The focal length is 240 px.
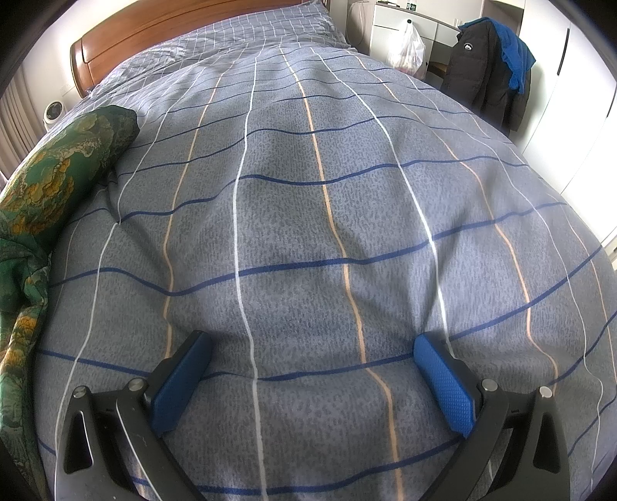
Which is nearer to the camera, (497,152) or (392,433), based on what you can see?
(392,433)

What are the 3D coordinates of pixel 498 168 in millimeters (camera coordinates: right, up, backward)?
(152, 78, -137)

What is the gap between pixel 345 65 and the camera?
243 millimetres

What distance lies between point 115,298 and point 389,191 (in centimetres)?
15.5

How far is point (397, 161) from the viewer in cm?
13.3

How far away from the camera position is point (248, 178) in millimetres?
128

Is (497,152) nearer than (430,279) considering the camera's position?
No

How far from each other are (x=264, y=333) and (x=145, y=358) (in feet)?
0.182

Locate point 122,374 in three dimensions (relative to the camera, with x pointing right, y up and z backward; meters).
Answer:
(-0.082, -0.047, -0.069)

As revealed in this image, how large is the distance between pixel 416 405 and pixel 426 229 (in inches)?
3.21

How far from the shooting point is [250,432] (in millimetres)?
63

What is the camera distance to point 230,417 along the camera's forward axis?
6.7 cm

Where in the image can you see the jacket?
(62, 174)

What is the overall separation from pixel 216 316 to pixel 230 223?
0.151 feet

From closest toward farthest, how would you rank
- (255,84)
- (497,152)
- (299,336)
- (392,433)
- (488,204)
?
(392,433) → (299,336) → (488,204) → (497,152) → (255,84)

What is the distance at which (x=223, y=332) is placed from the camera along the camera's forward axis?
0.096m

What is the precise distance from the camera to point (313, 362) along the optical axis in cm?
8.8

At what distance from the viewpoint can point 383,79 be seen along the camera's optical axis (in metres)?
0.220
